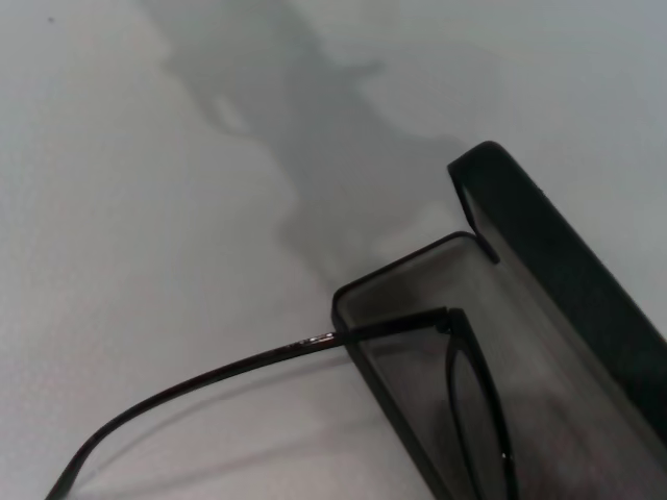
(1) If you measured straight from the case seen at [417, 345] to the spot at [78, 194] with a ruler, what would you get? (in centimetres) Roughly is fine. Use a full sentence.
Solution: The 3D distance between the case seen at [417, 345] and the spot at [78, 194] comes to 15 cm.
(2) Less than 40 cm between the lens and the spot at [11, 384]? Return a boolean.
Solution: true
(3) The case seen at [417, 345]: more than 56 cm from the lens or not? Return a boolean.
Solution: false
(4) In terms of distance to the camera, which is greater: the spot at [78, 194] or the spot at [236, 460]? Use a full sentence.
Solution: Measured from the camera, the farther of the spot at [78, 194] and the spot at [236, 460] is the spot at [78, 194].
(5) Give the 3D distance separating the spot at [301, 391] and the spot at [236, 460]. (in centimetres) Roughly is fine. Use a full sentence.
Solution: Between the spot at [301, 391] and the spot at [236, 460], the distance is 3 cm.
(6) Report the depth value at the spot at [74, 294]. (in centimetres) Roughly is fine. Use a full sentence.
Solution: In this image, the depth of the spot at [74, 294] is roughly 24 cm.
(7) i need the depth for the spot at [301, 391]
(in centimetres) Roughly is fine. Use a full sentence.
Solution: The camera's distance to the spot at [301, 391] comes out to 23 cm.
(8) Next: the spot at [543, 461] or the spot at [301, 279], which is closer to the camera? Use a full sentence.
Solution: From the camera's viewpoint, the closer of the spot at [543, 461] and the spot at [301, 279] is the spot at [543, 461].
